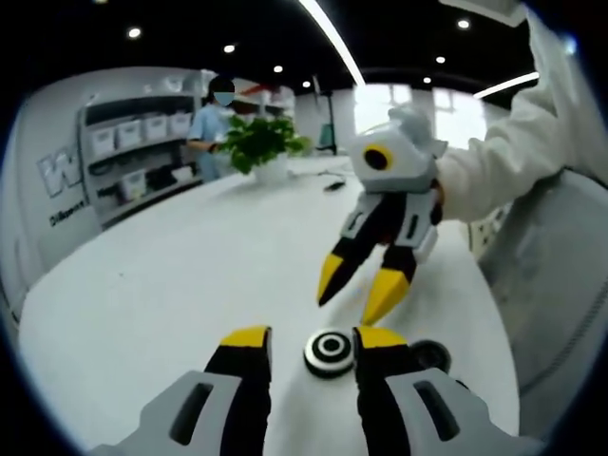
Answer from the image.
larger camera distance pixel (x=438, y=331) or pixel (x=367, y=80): Pixel (x=367, y=80)
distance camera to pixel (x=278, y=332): 17.5 cm
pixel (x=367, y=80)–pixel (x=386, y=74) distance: 53.4 cm
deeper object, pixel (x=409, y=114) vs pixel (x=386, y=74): Pixel (x=386, y=74)
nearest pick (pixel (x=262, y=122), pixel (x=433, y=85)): Pixel (x=262, y=122)
